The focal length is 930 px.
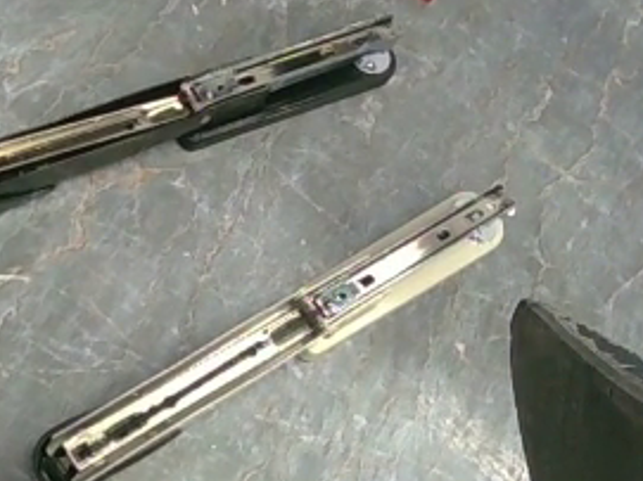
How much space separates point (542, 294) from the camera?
1.714ft

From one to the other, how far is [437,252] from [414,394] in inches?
2.84

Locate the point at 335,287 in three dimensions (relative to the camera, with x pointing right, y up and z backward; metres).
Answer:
(0.006, -0.022, -0.437)

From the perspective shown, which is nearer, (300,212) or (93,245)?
(93,245)

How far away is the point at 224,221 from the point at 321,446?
11.8 centimetres

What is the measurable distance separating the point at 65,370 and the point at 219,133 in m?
0.148

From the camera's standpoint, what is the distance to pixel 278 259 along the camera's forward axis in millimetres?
461

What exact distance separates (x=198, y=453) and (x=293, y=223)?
130mm

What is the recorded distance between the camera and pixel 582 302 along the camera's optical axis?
533mm

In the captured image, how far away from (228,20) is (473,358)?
227 millimetres

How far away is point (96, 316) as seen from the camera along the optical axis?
40.9 cm

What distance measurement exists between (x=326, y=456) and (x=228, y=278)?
94 millimetres

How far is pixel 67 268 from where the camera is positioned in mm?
413

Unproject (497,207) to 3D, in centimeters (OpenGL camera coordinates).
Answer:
(9.2, 1.8, -50.2)

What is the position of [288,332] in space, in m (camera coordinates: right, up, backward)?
(-0.016, -0.042, -0.422)

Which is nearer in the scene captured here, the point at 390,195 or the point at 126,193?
the point at 126,193

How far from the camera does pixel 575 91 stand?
61.1 cm

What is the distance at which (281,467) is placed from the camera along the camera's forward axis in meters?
0.414

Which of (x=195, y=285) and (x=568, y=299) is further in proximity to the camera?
(x=568, y=299)

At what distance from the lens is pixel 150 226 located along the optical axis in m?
0.439

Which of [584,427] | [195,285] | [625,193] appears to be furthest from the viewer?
[625,193]

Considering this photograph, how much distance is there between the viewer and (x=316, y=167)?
0.497m

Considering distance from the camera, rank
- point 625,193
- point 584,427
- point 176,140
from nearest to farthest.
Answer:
point 584,427 → point 176,140 → point 625,193
